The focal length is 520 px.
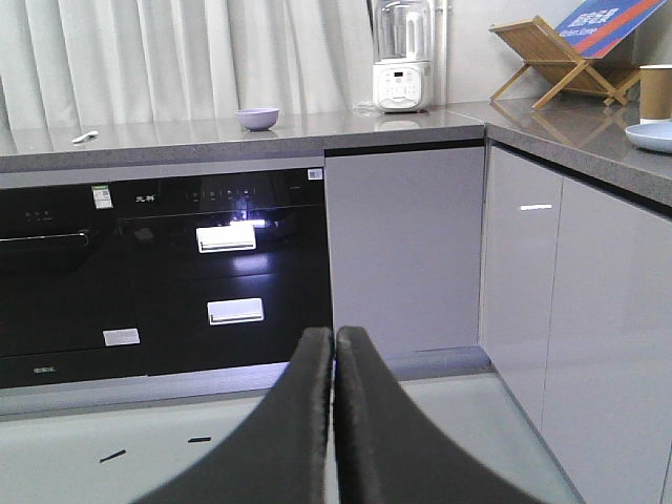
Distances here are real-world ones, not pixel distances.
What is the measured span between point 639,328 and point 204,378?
125.8cm

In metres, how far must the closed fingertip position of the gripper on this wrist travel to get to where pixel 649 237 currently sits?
0.828

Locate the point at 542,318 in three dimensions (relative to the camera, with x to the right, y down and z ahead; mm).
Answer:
(470, 190, 1195)

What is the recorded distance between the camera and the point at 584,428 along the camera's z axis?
1.042 meters

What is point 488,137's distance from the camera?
142.2cm

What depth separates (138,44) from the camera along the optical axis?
6.237 feet

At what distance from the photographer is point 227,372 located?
1.659 metres

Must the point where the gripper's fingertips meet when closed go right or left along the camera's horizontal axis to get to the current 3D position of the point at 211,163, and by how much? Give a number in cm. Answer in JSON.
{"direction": "left", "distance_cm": 33.9}

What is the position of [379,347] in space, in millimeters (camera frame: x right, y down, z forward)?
(139, 358, 1667)

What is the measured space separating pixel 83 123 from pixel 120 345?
887mm

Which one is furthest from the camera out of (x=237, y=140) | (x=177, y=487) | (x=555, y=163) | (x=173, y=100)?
(x=173, y=100)

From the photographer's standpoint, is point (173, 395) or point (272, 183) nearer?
point (272, 183)

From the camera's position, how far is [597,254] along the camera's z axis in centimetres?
94.3

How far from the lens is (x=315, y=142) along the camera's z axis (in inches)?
55.71

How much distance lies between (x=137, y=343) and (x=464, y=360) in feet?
3.395

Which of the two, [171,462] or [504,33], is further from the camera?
[504,33]

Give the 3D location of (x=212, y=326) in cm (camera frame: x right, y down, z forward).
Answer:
(-37.6, 27.7, 159.3)

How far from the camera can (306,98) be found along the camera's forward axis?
6.605 feet

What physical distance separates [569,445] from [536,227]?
1.545 ft

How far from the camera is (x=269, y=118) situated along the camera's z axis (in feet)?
5.037

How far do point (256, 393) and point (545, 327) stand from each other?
94.1cm

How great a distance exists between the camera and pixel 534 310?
1232 mm

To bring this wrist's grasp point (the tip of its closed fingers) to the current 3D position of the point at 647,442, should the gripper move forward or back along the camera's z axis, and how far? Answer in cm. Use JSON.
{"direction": "forward", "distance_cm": 71.7}

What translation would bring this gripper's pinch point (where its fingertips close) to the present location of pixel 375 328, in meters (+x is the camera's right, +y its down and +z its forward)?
(0.124, 0.263, 1.522)

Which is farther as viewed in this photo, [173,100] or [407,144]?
[173,100]

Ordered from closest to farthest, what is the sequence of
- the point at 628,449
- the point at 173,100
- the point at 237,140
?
the point at 628,449, the point at 237,140, the point at 173,100

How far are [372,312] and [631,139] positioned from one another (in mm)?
891
